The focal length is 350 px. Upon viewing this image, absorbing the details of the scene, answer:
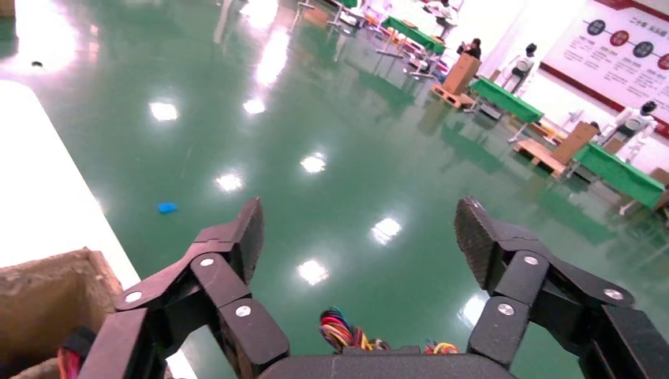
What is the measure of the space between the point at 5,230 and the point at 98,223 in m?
0.121

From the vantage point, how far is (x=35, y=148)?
67.8cm

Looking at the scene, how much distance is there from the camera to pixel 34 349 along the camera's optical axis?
0.323 metres

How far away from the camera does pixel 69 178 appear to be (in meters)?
0.661

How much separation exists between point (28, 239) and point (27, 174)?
161mm

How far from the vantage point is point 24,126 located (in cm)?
70.5

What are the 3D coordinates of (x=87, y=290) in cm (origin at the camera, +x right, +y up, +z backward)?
(-22.9, -9.0, -31.4)

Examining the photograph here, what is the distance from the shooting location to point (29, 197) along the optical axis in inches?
23.56

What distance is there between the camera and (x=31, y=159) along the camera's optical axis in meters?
0.655

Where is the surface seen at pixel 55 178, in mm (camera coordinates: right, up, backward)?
(-535, 28, -648)

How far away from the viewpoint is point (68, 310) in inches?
12.69

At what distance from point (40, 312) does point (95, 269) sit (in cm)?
6.5

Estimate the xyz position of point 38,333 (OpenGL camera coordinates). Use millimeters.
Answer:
(-276, -130, -316)

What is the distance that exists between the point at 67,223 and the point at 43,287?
36.7 centimetres

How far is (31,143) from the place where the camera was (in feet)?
2.240

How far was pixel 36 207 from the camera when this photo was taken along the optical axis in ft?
1.931
